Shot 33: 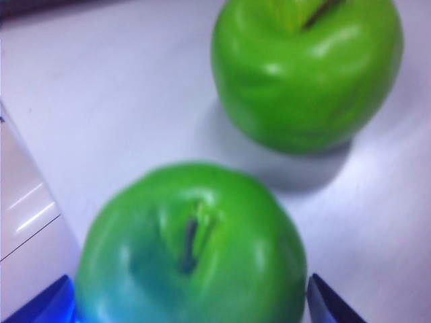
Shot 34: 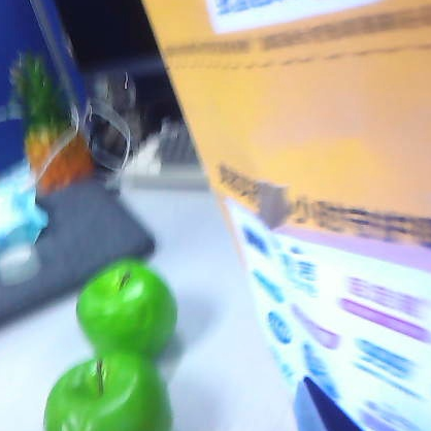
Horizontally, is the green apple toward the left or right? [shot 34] Left.
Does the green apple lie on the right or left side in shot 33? Right.
